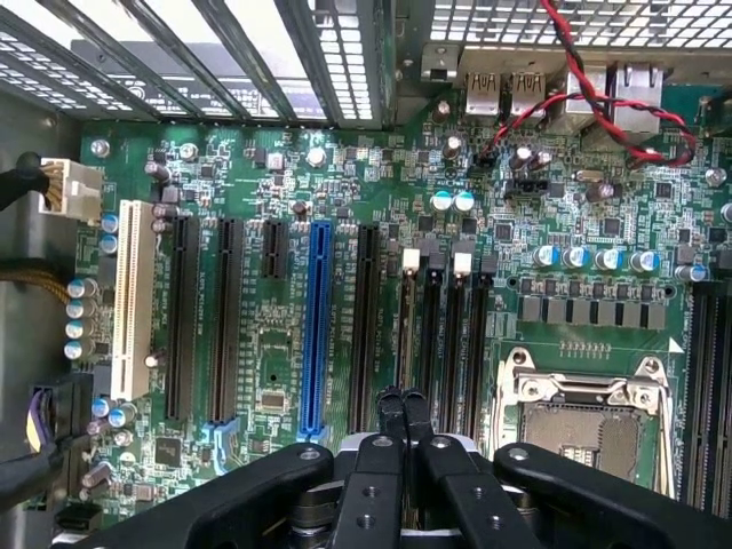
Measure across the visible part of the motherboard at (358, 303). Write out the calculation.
True span ≈ 26.9 cm
Edges: (75, 316), (693, 288)
Apparent span = √((693 - 75)² + (316 - 288)²) = 619 px
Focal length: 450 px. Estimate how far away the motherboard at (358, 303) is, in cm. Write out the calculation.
Depth = focal length × true span / apparent span = 450 × 26.9 / 619 = 19.6 cm
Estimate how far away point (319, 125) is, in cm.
19.9
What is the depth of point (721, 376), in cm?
18.5
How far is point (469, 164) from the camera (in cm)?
19.4
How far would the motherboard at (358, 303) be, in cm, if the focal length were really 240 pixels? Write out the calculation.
Depth = focal length × true span / apparent span = 240 × 26.9 / 619 = 10.4 cm
